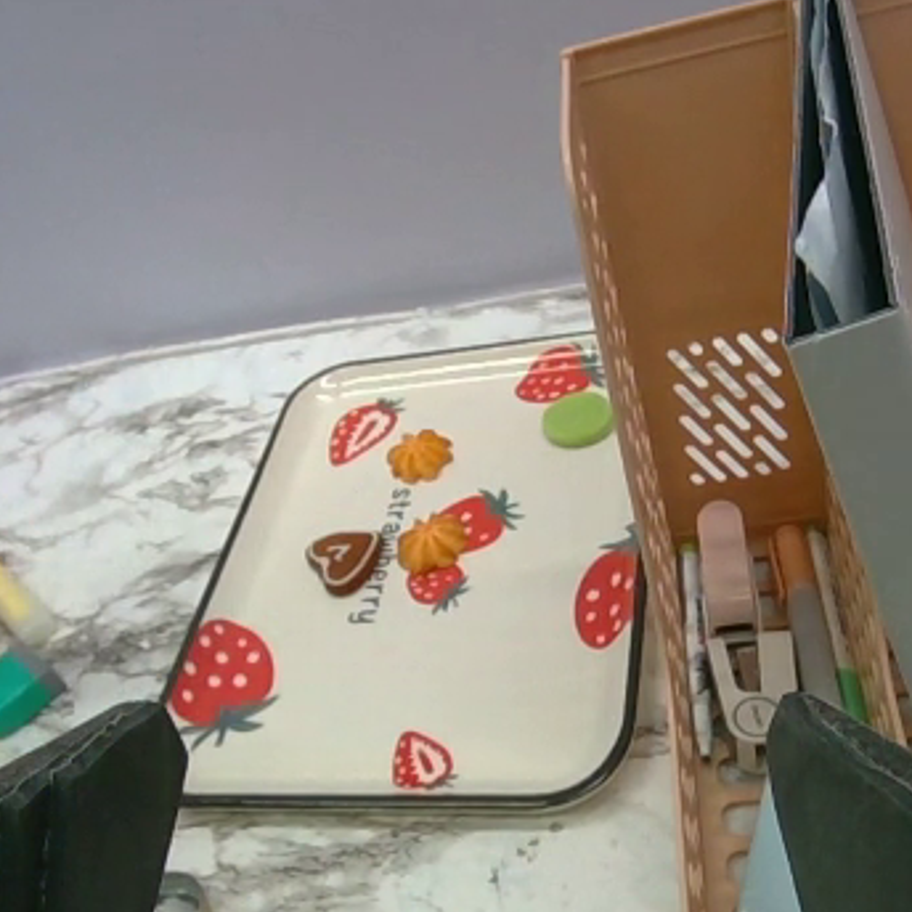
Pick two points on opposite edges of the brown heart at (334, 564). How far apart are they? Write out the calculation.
Physical size ≈ 4.1 cm
Opposite edges: (311, 564), (377, 564)
Apparent size = 377 - 311 = 66 px
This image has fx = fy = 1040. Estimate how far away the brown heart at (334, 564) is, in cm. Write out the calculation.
Distance = focal length · physical size / apparent size = 1040 · 4.1 / 66 = 64.6 cm
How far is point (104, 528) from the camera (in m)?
0.72
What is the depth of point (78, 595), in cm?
68.0
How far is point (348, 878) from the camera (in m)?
0.49
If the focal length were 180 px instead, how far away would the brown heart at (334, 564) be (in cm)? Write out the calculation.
Distance = focal length · physical size / apparent size = 180 · 4.1 / 66 = 11.2 cm
